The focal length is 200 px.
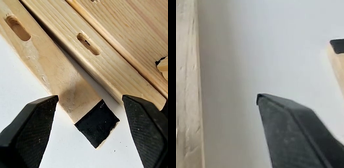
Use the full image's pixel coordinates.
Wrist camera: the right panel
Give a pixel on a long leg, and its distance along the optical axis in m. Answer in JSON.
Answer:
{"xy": [185, 83], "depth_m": 0.100}

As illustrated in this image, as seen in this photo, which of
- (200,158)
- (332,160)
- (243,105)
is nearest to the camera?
(332,160)

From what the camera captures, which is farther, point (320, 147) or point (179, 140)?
point (179, 140)

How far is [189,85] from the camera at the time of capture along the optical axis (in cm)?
10.1

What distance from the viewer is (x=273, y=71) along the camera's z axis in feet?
0.51

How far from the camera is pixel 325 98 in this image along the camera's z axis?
0.490 ft

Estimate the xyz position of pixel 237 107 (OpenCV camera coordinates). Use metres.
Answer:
(-0.015, 0.016, 0.135)

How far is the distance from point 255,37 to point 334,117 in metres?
0.08

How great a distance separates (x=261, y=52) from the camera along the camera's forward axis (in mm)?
163

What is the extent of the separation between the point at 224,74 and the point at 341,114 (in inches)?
3.16

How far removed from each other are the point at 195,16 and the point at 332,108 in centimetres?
10.9

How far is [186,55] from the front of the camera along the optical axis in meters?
0.11

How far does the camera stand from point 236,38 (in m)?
0.17

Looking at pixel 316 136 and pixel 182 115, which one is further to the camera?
pixel 182 115

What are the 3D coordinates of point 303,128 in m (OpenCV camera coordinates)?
(0.013, 0.014, 0.067)

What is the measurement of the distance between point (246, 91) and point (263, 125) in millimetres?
52

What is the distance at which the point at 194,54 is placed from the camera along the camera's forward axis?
0.11 m

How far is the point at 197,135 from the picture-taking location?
0.09 m
